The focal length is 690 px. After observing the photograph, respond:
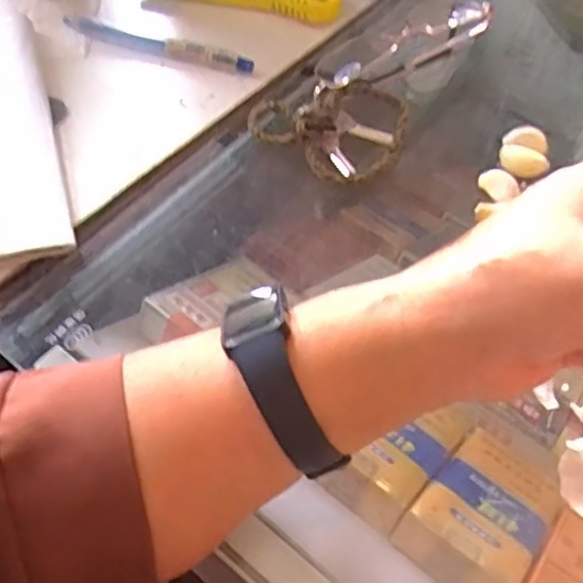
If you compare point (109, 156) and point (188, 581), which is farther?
point (188, 581)

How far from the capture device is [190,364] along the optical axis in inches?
9.63

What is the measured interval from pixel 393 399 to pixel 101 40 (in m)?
0.34

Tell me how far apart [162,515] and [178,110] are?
10.13 inches

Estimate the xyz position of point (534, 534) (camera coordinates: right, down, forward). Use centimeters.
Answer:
(10.9, 10.9, 31.2)

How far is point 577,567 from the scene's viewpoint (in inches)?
12.04

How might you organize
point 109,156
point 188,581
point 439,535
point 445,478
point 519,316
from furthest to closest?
point 188,581, point 109,156, point 445,478, point 439,535, point 519,316

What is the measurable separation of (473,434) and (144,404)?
194mm

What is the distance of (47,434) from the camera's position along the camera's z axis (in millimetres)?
235

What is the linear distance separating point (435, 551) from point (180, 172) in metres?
0.24

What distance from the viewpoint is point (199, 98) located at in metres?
0.42

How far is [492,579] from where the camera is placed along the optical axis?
0.29 metres

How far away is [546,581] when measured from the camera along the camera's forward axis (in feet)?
0.96

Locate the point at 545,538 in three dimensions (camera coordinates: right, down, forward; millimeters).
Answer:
(114, 112, 313)

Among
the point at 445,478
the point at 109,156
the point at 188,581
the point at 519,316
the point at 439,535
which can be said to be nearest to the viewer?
the point at 519,316

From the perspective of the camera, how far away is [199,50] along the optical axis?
1.422ft

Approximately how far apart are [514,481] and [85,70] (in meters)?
0.35

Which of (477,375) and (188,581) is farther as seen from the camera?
(188,581)

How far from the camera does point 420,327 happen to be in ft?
0.75

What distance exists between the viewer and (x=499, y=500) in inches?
12.75

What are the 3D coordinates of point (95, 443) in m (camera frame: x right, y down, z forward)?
(-0.068, 0.052, 0.235)

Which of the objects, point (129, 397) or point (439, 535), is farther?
point (439, 535)

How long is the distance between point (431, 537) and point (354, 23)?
1.073 feet
